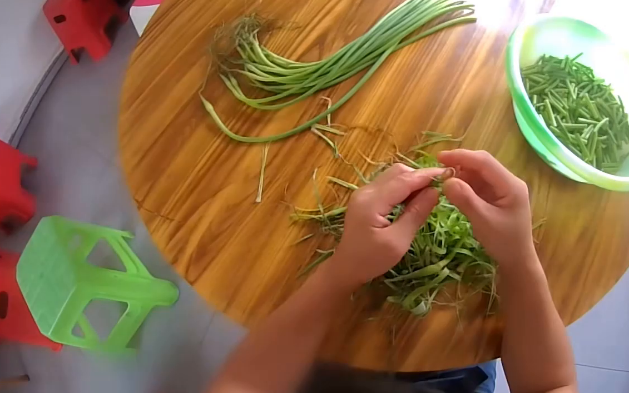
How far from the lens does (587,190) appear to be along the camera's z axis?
1.228 feet

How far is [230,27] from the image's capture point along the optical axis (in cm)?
52.6

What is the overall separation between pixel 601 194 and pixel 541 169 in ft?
0.368

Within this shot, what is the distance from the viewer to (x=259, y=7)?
54.5cm

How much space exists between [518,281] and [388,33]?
393 mm

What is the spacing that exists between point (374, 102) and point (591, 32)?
1.281 ft

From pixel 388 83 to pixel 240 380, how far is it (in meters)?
0.425

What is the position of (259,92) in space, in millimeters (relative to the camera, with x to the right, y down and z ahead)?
(-86, -153, 491)

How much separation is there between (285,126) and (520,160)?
328 millimetres

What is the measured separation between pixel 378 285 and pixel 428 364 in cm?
11.5

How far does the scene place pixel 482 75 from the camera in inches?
17.84

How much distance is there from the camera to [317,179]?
0.430 meters

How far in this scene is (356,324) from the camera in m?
0.372

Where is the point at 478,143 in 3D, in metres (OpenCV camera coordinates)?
(0.219, -0.069, 0.417)

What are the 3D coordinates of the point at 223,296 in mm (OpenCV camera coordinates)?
(-114, 122, 398)

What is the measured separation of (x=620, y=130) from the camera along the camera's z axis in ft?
1.180

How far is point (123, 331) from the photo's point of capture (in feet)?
3.068

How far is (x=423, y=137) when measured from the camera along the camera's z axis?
43.2cm
